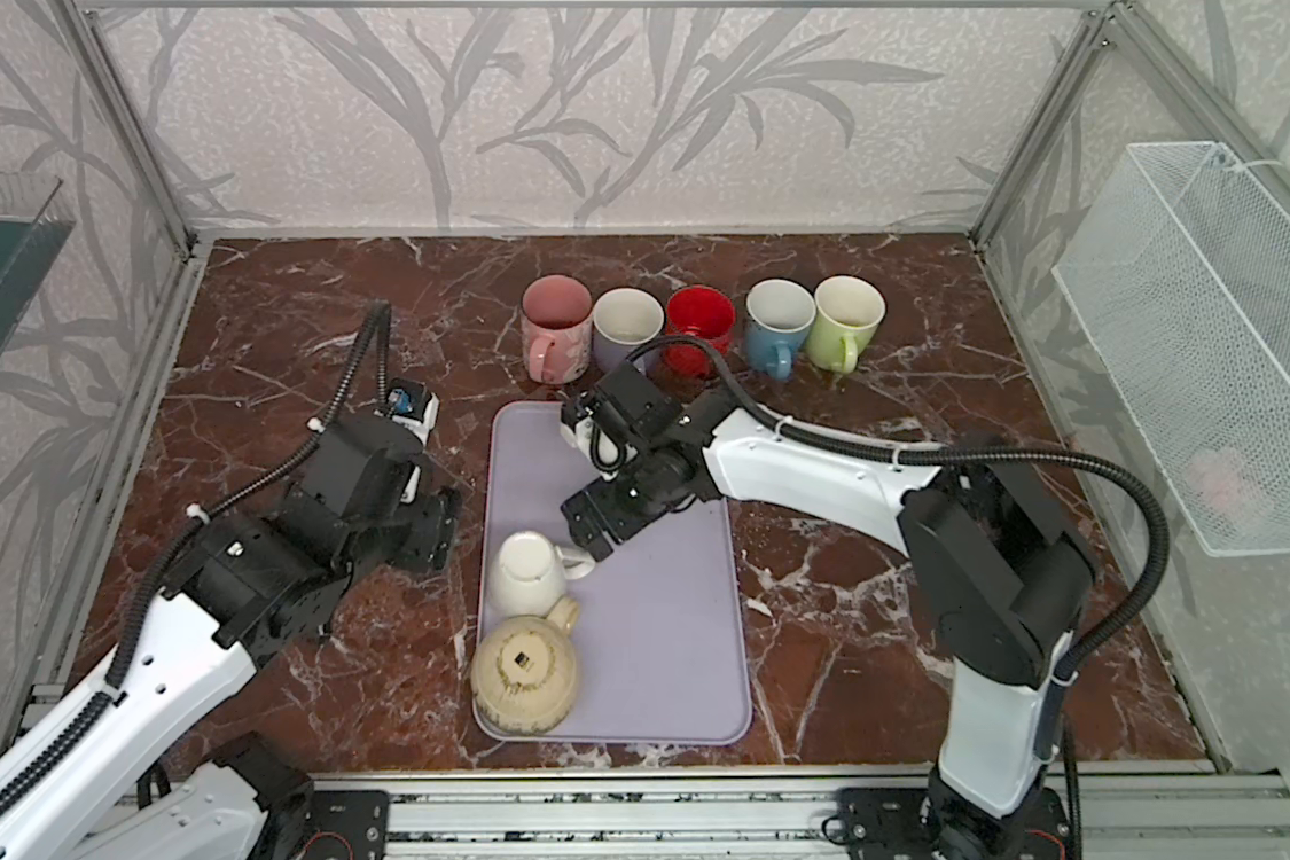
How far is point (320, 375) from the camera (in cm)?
108.8
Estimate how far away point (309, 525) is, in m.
0.554
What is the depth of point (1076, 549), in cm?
51.8
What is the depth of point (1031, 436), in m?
1.026
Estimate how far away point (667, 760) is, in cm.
79.7
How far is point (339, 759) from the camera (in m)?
0.798
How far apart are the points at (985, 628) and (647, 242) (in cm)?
81.0
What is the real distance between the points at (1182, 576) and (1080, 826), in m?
0.321
